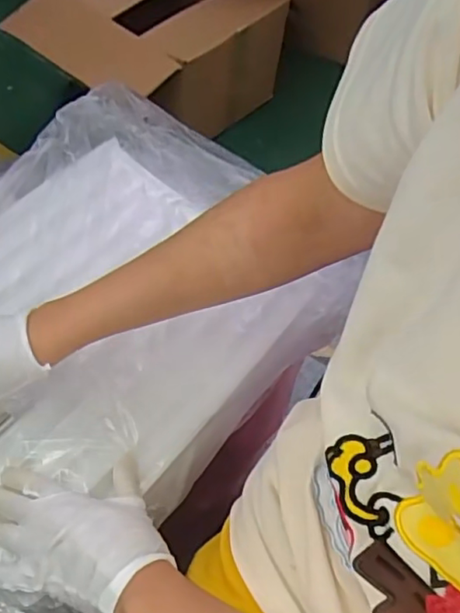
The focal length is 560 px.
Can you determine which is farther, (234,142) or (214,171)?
(234,142)

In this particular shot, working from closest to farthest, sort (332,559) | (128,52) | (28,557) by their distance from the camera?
(332,559) → (28,557) → (128,52)

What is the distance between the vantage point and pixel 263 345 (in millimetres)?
571

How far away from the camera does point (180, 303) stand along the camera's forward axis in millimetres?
465

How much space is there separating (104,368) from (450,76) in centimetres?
36.9

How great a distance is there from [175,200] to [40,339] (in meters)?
0.271

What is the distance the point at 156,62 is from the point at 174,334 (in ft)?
3.048

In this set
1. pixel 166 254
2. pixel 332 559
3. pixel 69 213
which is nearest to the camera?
pixel 332 559

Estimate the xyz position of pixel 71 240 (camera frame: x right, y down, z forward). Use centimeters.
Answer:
(-17.1, -6.7, 60.8)

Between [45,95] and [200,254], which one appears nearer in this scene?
[200,254]

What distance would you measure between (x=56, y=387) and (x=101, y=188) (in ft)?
0.819

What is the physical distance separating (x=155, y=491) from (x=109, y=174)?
0.363 meters

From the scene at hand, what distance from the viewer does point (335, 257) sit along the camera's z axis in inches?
18.63

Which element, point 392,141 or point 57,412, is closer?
point 392,141

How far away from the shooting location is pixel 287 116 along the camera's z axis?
1.624 metres

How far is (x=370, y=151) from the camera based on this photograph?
1.026 ft

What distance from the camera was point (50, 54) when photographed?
1.314 m

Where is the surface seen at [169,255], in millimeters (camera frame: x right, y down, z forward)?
(-49, -36, 449)

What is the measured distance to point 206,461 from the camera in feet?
1.657

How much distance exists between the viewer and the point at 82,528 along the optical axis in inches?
15.48

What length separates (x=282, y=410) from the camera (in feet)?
2.646

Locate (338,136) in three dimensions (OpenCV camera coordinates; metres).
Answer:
(0.055, -0.087, 0.337)

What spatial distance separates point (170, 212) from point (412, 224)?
1.323 ft
